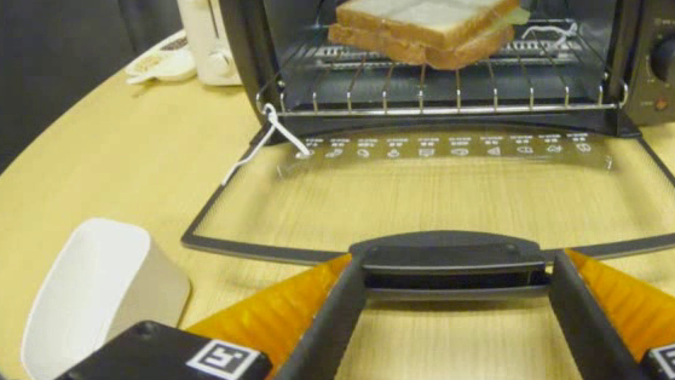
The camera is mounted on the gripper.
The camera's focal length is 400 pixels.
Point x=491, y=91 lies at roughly 25 centimetres from the camera.
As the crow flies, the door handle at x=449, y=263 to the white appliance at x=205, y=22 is 33 centimetres.
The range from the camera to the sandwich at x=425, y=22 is 21 centimetres.
